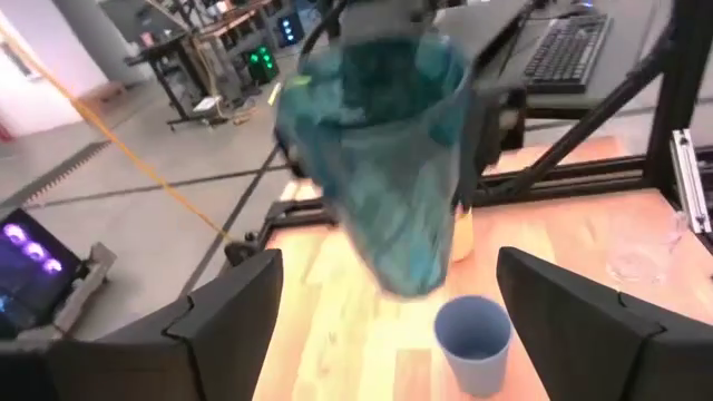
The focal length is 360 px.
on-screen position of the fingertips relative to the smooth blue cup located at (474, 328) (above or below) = above
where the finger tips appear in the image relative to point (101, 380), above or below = above
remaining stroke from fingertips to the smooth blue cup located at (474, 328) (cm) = 25.5
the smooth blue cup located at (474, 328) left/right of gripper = right
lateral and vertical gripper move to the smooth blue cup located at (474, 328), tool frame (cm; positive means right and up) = 12.6, -23.0
